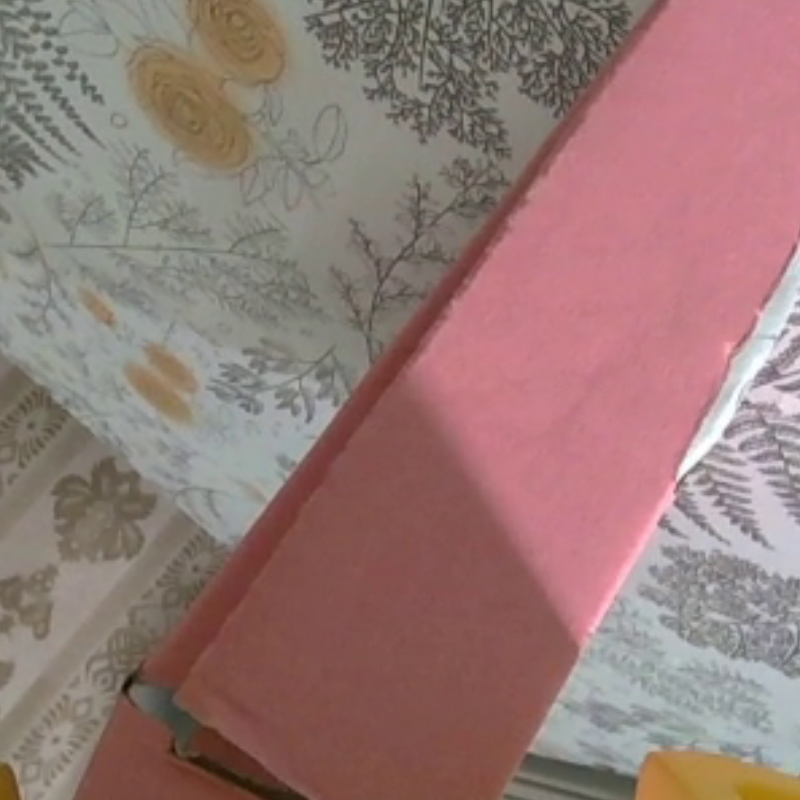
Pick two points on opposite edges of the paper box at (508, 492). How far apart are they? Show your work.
True size ≈ 3.3 cm
Edge pixels: (350, 404), (632, 561)
Apparent size = √((632 − 350)² + (561 − 404)²) = 323 px
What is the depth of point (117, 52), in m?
0.27
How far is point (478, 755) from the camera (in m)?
0.10
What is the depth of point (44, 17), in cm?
28.0
